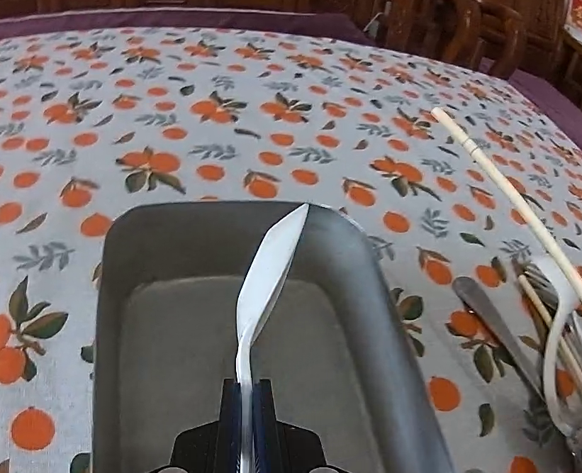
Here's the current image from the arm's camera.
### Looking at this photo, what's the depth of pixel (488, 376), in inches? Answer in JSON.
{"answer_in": 9.0}

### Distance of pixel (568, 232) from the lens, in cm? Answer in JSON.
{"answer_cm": 37.5}

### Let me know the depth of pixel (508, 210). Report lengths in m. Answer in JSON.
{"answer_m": 0.371}

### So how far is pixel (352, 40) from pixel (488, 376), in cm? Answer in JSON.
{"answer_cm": 99.5}

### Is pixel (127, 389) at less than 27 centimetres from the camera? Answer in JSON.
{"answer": true}

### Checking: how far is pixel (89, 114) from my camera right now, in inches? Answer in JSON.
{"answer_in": 13.9}

